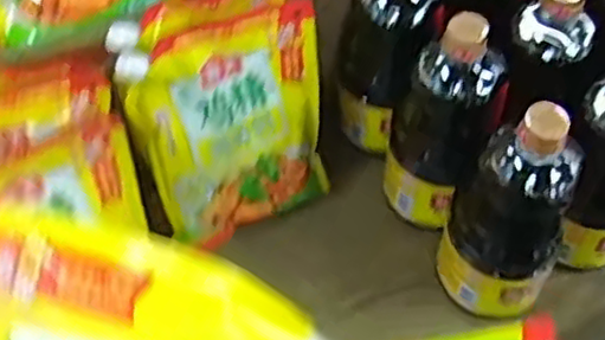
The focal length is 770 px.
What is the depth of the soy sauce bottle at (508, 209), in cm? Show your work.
Endpoints: (550, 101), (476, 314)
Real span ≈ 19.4 cm
Span in pixels = sqrt((550 - 476)^2 + (314 - 101)^2) = 225 px
Depth = focal length * real span / span in pixels = 770 * 19.4 / 225 = 66.4 cm
